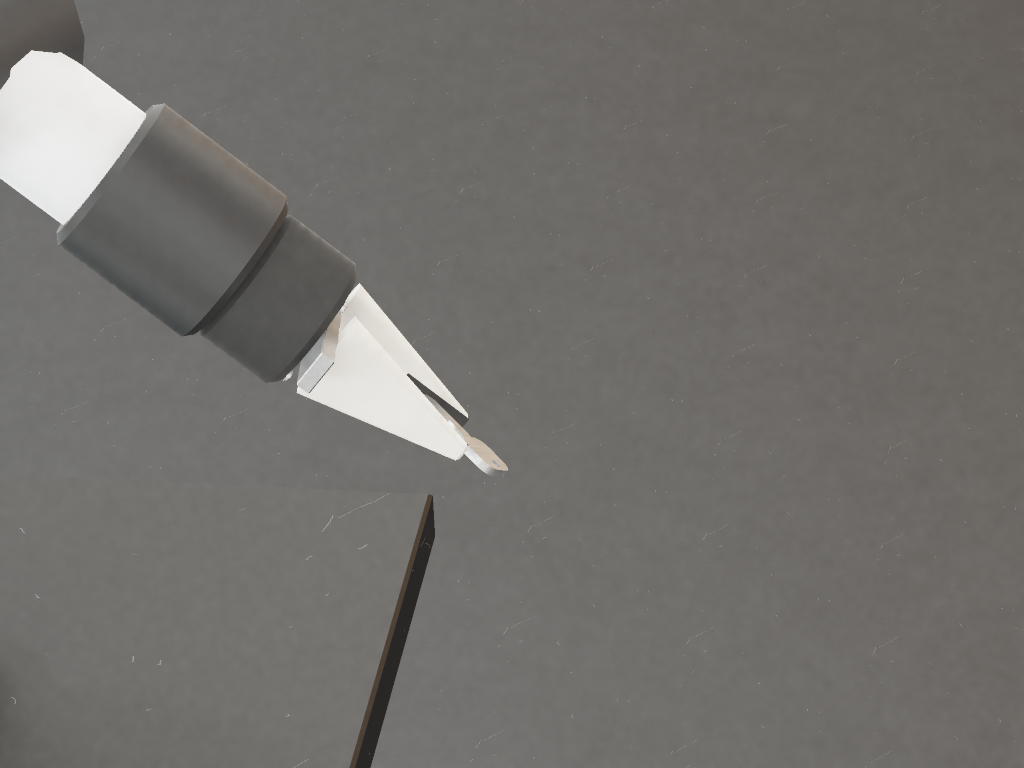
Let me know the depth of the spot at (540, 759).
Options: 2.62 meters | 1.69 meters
2.62 meters
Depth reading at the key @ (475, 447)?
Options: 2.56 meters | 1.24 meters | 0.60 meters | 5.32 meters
1.24 meters
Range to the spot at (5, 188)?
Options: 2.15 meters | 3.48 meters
3.48 meters
